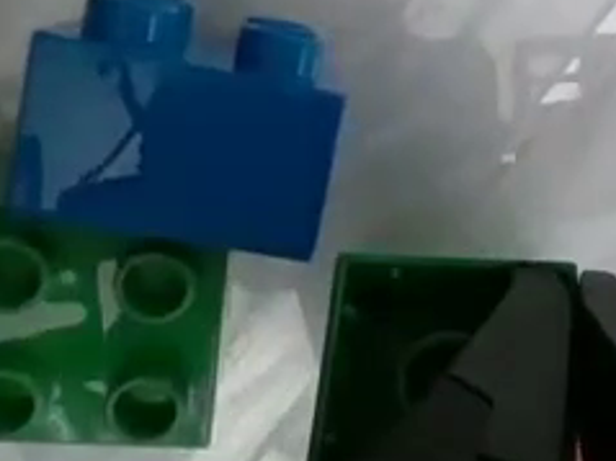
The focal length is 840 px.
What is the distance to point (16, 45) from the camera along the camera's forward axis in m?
0.12

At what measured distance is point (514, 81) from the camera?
0.396 feet

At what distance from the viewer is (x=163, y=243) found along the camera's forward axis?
100 mm

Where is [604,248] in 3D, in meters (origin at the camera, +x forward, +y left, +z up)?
(0.129, -0.048, -0.003)

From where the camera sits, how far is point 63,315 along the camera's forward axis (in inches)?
4.09

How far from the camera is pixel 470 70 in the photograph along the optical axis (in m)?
0.12

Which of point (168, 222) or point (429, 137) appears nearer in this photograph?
point (168, 222)

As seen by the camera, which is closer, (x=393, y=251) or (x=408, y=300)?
(x=408, y=300)

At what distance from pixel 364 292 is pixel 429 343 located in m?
0.01

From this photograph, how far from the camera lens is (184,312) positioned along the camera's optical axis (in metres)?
0.10

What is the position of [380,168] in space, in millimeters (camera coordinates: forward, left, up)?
(124, -11, 9)

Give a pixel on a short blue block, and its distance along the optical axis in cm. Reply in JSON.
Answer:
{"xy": [179, 140], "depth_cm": 8.9}

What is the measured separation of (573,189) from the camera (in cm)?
12.6

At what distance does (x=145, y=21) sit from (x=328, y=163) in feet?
0.08

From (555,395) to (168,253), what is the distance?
48 millimetres

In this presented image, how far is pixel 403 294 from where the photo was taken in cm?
10.4

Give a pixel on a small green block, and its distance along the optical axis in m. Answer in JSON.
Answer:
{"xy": [398, 359], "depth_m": 0.103}

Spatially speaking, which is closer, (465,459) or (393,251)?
(465,459)

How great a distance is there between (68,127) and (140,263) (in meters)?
0.02
